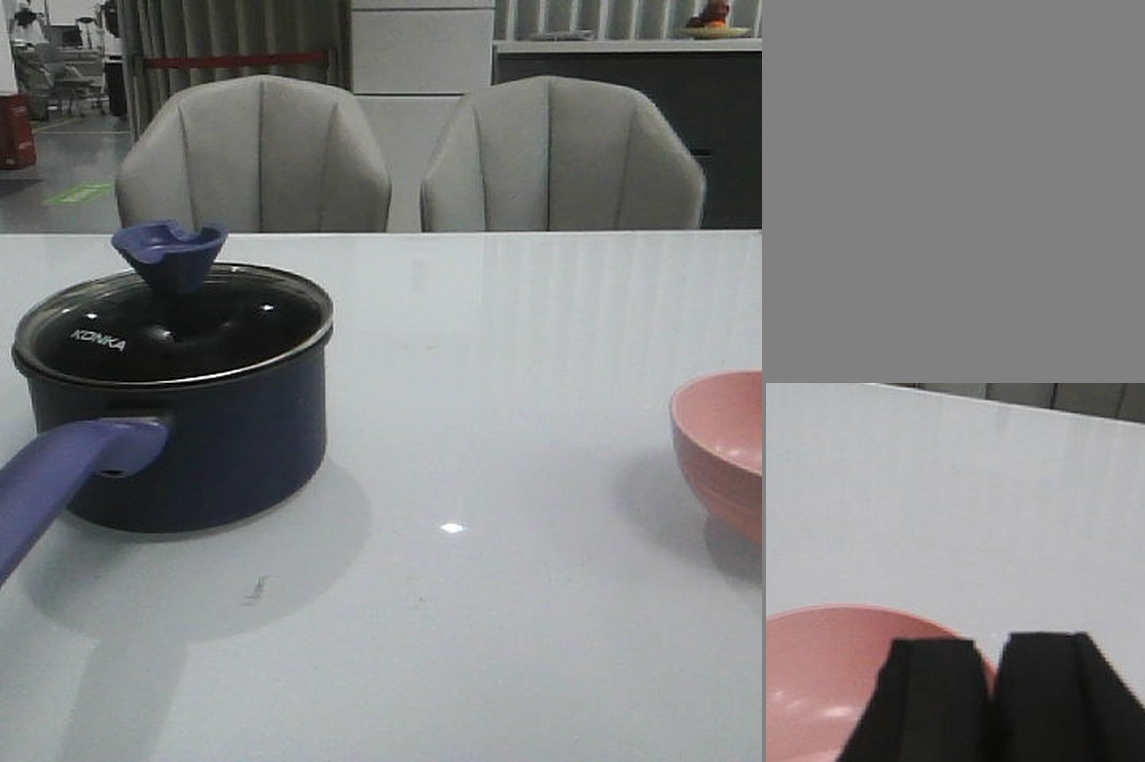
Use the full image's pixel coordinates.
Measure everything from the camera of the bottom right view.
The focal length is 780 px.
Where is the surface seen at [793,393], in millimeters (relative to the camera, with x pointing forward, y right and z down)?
(847, -179, -197)

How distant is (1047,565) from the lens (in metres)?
0.573

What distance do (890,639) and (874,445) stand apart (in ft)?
1.263

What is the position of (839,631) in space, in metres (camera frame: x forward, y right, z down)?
(0.394, -0.058, 0.029)

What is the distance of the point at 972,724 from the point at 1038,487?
0.617m

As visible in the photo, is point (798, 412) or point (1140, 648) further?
point (798, 412)

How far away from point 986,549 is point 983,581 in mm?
48

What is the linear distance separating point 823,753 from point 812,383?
612 millimetres

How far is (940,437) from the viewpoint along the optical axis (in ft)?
2.563

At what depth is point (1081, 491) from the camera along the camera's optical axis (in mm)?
702

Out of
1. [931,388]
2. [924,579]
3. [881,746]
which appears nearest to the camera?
[881,746]

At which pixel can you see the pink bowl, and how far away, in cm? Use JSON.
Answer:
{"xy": [796, 715], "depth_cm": 38.3}

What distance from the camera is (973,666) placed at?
103 millimetres

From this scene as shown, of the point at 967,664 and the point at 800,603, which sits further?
the point at 800,603

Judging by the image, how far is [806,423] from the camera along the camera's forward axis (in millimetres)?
773

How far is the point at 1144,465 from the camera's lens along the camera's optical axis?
0.777 m

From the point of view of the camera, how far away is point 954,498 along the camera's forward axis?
65.6 cm

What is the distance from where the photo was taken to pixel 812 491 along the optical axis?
0.635 meters
